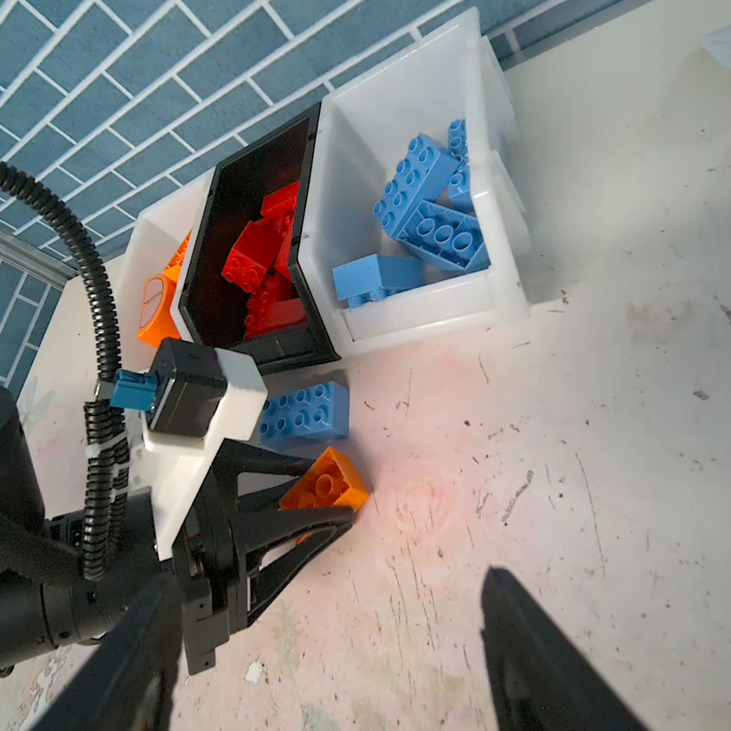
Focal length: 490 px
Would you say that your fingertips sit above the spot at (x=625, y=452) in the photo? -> no
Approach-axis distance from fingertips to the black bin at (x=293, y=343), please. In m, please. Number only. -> 0.235
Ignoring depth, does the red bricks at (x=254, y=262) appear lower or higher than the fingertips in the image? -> higher
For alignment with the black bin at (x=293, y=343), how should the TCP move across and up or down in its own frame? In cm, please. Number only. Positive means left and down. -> [2.0, 8.4]
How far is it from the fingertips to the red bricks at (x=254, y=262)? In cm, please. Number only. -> 31.1
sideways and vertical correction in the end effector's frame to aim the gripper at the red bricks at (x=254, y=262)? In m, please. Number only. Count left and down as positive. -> [0.053, 0.053]
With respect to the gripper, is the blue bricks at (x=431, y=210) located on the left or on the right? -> right
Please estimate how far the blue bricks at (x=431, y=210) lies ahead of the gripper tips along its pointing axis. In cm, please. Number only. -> 27.2
